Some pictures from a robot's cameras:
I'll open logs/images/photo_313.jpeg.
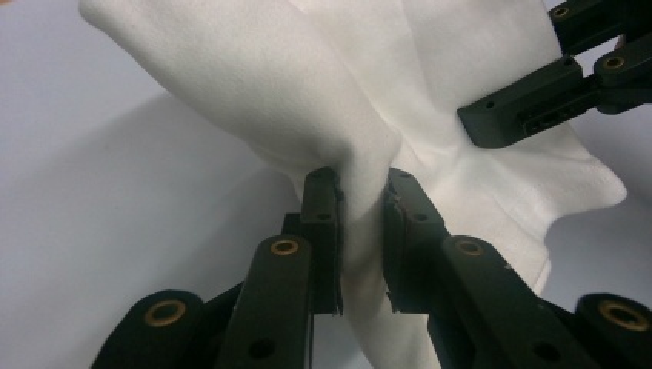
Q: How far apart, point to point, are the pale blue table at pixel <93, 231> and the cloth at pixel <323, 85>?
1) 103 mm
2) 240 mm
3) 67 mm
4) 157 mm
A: 4)
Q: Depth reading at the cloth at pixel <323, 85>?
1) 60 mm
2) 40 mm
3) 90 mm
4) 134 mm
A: 3)
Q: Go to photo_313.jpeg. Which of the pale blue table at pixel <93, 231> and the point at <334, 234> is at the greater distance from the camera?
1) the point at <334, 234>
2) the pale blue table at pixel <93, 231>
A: 2)
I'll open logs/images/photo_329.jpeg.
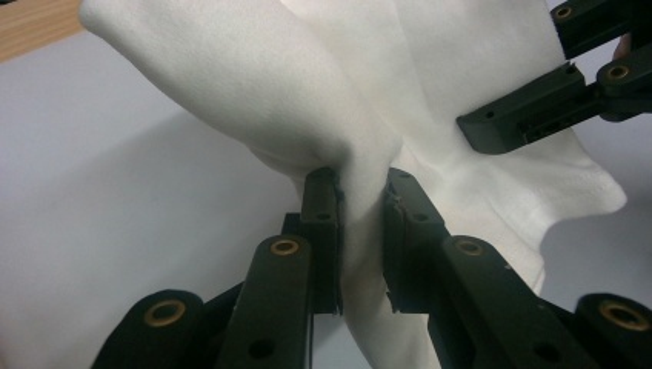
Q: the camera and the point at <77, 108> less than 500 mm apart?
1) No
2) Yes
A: 2)
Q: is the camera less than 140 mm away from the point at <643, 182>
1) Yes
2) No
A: 2)
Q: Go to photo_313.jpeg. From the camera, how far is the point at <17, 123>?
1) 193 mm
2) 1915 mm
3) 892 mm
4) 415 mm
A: 1)
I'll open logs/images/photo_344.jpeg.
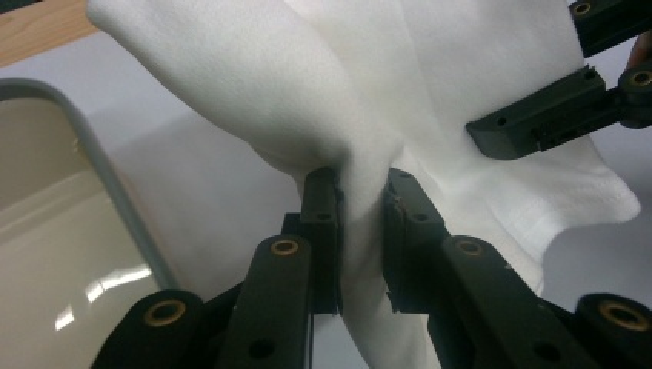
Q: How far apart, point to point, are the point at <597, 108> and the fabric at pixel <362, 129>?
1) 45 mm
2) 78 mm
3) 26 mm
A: 2)
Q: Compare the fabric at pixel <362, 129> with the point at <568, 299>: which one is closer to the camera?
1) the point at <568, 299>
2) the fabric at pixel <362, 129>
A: 2)
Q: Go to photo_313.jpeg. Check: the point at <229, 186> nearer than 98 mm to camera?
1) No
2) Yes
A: 1)
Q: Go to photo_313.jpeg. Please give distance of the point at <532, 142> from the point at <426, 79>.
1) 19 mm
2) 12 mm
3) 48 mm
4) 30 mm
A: 3)
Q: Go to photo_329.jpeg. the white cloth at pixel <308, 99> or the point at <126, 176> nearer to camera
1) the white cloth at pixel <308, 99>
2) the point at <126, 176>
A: 1)
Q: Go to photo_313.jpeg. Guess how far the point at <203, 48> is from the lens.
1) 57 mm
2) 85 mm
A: 2)
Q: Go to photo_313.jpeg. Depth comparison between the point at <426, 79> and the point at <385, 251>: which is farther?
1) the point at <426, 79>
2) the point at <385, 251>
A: 1)
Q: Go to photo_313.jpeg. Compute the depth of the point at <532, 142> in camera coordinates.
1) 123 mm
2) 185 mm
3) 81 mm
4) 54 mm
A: 1)
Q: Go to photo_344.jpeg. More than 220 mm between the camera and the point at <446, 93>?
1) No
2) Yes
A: 1)
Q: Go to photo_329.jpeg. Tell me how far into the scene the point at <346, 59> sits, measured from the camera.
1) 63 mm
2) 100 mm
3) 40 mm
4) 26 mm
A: 2)
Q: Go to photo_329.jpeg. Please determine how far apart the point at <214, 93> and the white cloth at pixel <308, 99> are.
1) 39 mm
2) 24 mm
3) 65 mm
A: 2)
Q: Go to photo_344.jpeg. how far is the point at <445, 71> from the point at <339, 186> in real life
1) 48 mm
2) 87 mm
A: 1)
